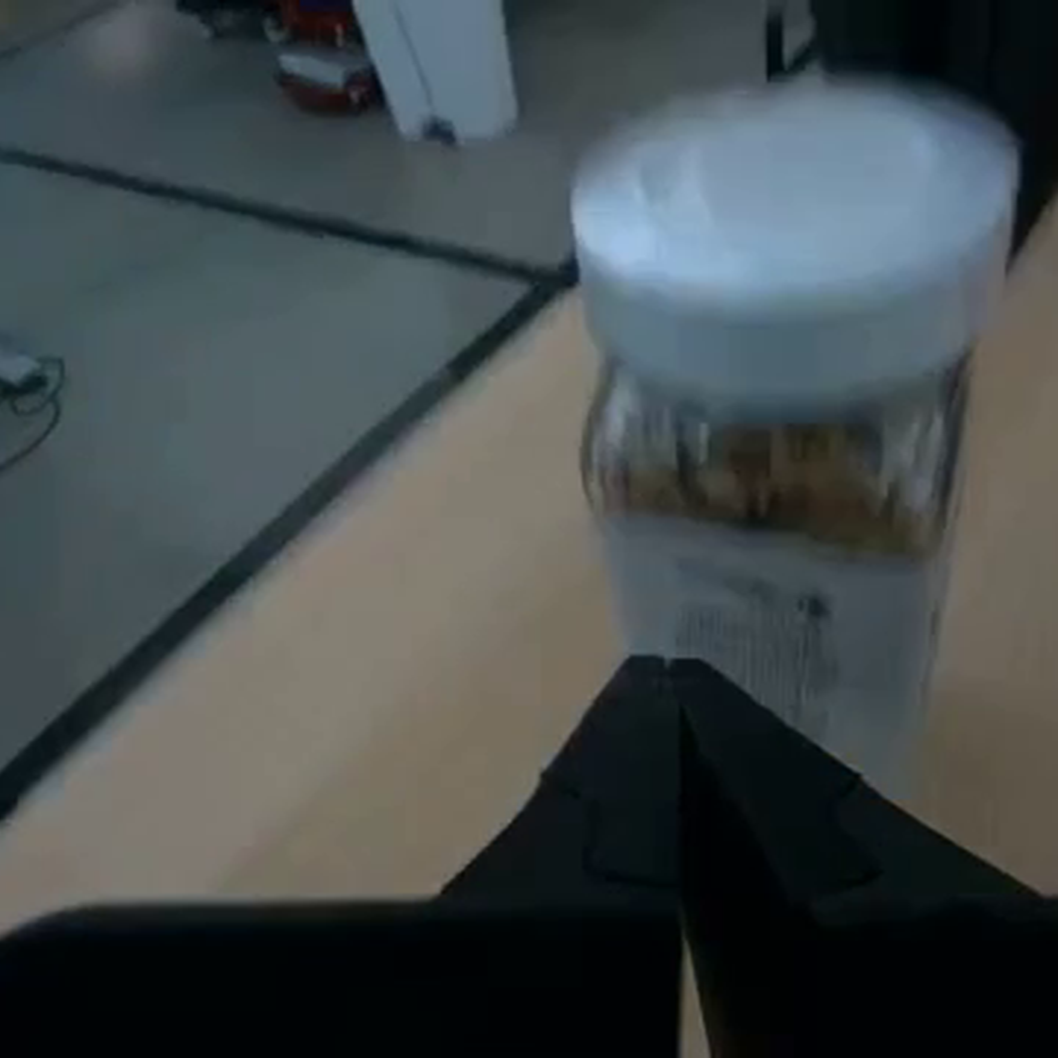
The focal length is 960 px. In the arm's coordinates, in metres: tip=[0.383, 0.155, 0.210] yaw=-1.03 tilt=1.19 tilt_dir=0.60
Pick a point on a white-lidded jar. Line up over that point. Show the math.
White-lidded jar: at (794, 210)
Where the gripper would land: (705, 925)
Error right in the picture ≈ 0.015 m
Error up in the picture ≈ 0.014 m
Picture right, in the arm's axes = (cos(yaw), sin(yaw)) = (cos(-1.03), sin(-1.03)) = (0.515, -0.857)
Picture up, in the arm's axes = (-sin(yaw), cos(yaw)) = (0.857, 0.515)
Move = error right × picture right + error up × picture up = 0.015 × (0.515, -0.857) + 0.014 × (0.857, 0.515) = (0.020, -0.006) m
Target = tip + move = (0.383, 0.155) + (0.020, -0.006) = (0.403, 0.149) m
Length of the move = √(0.020² + (-0.006)²) = 0.021 m
Lined up to begin with (within 0.02 m)? 0.021 ≥ 0.02, so no
